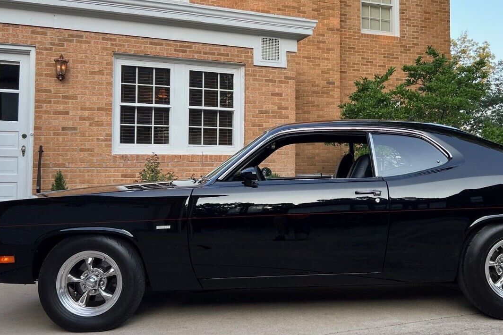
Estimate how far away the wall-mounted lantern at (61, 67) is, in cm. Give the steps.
Endpoints: (61, 54), (63, 79)
Physical size ≈ 38.2 cm
Size in pixels = √((63 − 61)² + (79 − 54)²) = 25 px
Focal length ≈ 630 px
Distance from the camera = focal length × physical size / size in pixels = 630 × 38.2 / 25 = 962.6 cm
